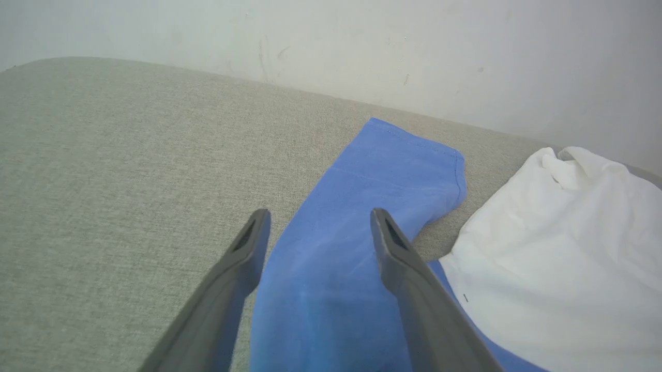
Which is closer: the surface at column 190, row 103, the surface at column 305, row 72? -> surface at column 190, row 103
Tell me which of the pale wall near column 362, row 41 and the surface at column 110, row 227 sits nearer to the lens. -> surface at column 110, row 227
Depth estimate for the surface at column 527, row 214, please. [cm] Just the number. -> 20.5
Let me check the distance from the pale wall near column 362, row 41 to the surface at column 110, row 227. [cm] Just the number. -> 43.0
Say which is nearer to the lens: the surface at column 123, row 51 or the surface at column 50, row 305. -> surface at column 50, row 305
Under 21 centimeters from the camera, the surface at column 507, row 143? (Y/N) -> N.
